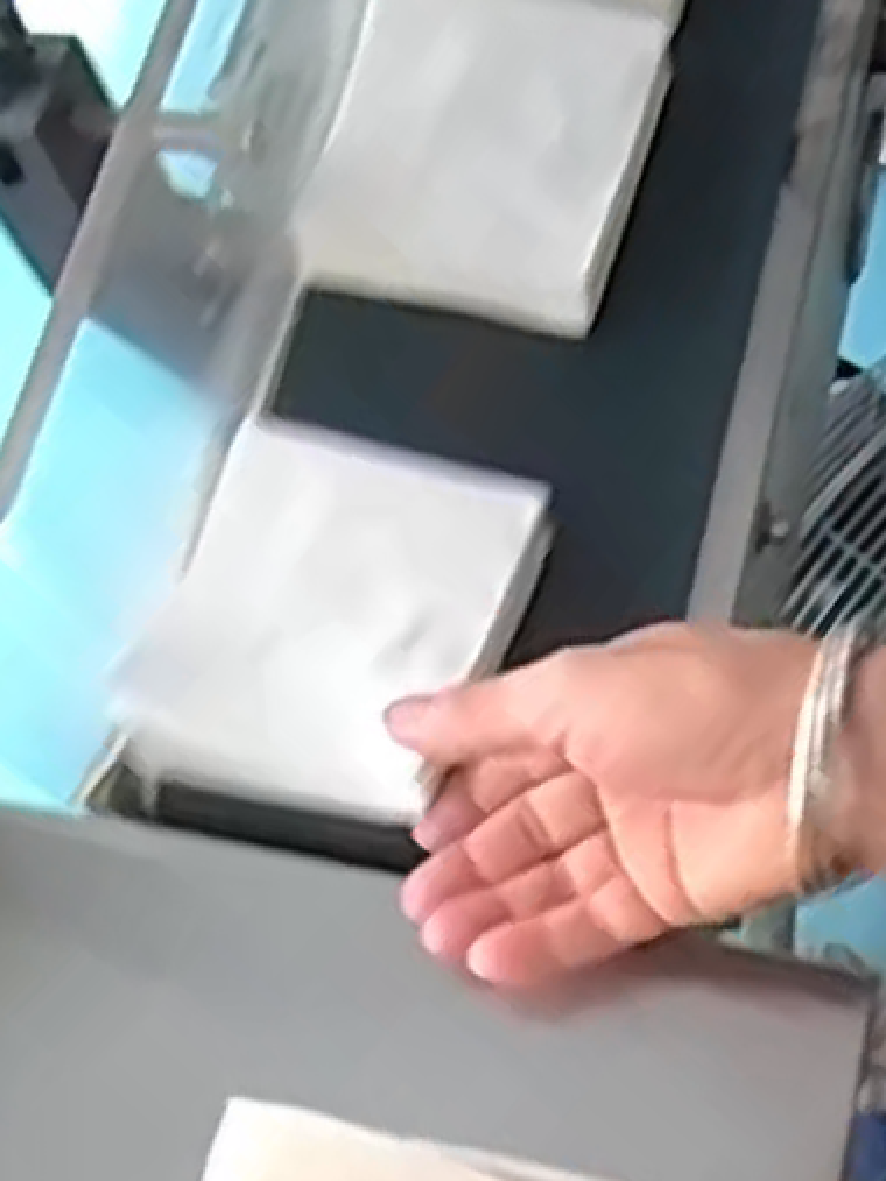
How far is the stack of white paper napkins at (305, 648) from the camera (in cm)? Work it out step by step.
Opposite edges: (415, 453), (240, 795)
Physical size: about 11.3 cm
Apparent size = sqrt((415 - 240)^2 + (795 - 453)^2) = 384 px
Focal length: about 1770 px
Depth = focal length * physical size / apparent size = 1770 * 11.3 / 384 = 52.1 cm
